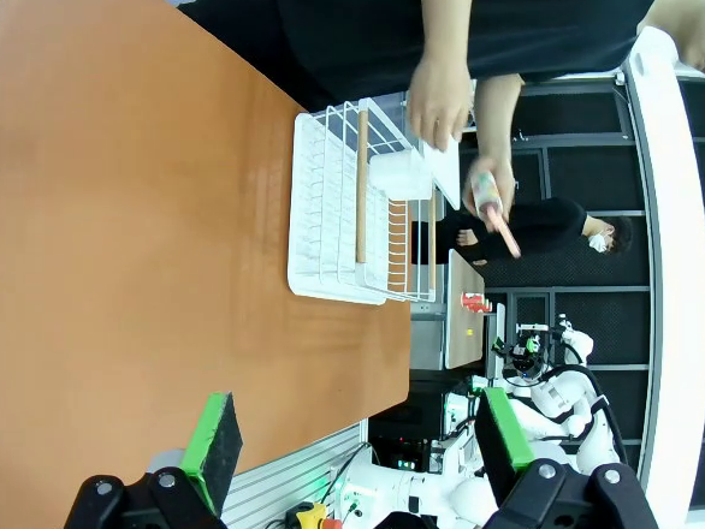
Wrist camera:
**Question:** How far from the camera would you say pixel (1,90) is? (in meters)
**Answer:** Depth: 0.268 m.

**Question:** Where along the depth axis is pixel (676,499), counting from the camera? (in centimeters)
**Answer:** The depth is 243.0 cm.

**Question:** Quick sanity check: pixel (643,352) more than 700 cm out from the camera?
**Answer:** Nope.

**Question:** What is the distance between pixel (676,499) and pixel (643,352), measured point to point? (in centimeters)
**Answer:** It's about 130.3 cm.

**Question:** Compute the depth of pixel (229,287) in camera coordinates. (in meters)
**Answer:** Roughly 0.568 m from the viewpoint.

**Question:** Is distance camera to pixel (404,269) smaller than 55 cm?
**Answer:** Nope.

